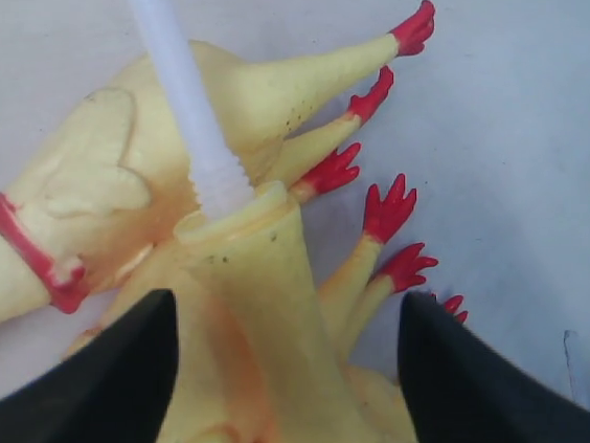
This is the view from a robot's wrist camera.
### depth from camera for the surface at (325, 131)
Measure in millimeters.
275 millimeters

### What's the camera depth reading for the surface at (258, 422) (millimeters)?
199 millimeters

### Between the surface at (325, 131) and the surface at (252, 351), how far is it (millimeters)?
134 millimeters

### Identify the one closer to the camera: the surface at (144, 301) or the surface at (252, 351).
The surface at (144, 301)

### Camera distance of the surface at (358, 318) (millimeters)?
278 millimeters

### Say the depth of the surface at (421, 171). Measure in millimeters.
361 millimeters

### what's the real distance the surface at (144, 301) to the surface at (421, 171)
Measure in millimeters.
284 millimeters

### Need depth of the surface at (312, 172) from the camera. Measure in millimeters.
282 millimeters

